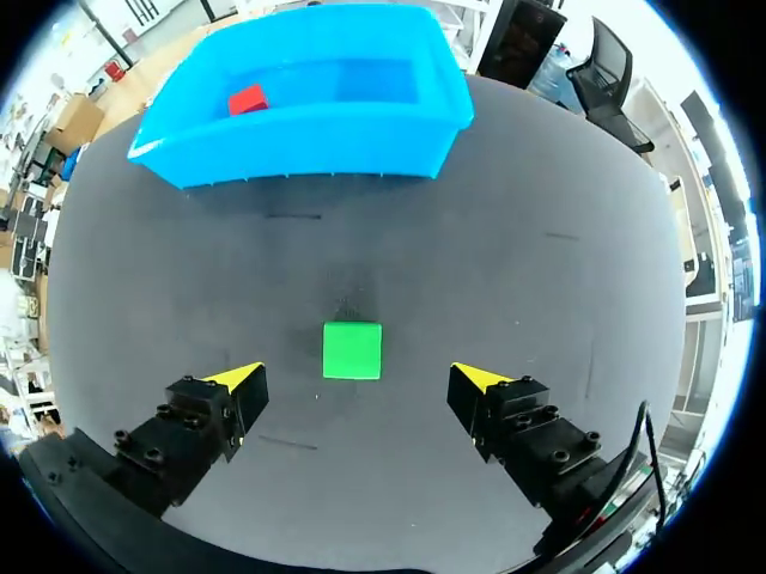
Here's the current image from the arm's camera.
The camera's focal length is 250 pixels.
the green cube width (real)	28 millimetres
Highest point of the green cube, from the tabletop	29 millimetres
